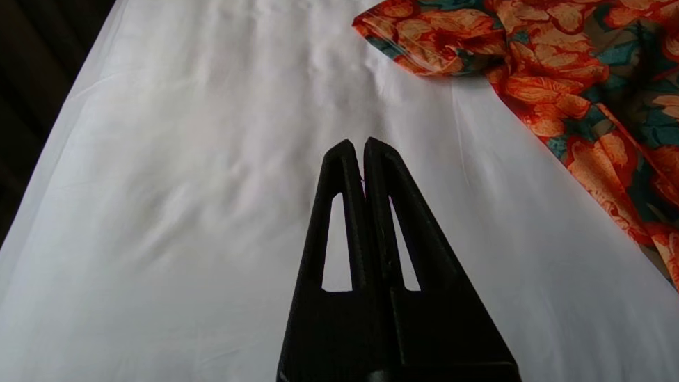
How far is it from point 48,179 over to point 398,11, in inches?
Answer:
approx 15.1 inches
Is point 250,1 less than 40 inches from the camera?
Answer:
Yes.
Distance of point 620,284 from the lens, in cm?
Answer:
About 29.5 centimetres.
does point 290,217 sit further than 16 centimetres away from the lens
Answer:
Yes.
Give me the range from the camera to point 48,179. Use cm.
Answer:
35.1 centimetres, roughly.
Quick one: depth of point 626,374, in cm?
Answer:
Close to 26.3 centimetres.
